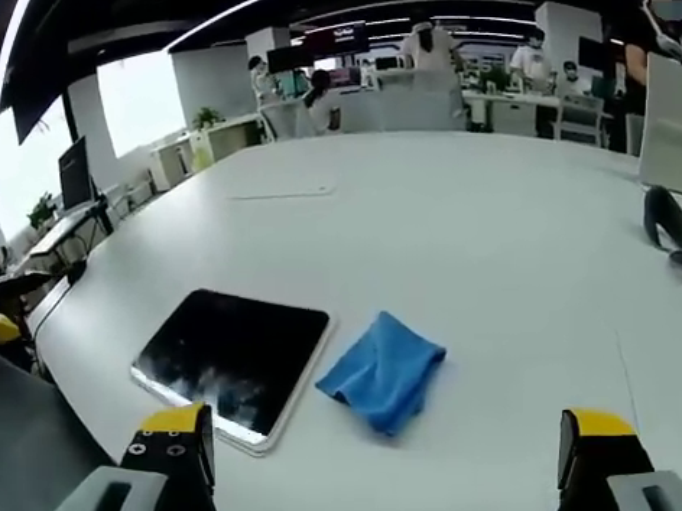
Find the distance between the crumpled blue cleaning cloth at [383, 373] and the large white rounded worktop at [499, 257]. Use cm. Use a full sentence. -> The direct distance between the crumpled blue cleaning cloth at [383, 373] and the large white rounded worktop at [499, 257] works out to 23.1 centimeters.
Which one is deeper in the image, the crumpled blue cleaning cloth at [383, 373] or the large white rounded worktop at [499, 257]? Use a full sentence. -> Of the large white rounded worktop at [499, 257] and the crumpled blue cleaning cloth at [383, 373], the one sitting further away is the large white rounded worktop.
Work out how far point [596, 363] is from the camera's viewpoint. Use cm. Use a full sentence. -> The picture puts point [596, 363] at a depth of 19.5 centimeters.
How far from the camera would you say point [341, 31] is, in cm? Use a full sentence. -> The camera sees point [341, 31] at a depth of 243.3 centimeters.
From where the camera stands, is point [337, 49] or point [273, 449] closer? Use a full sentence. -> Depth-wise, of point [337, 49] and point [273, 449], the nearer is point [273, 449].
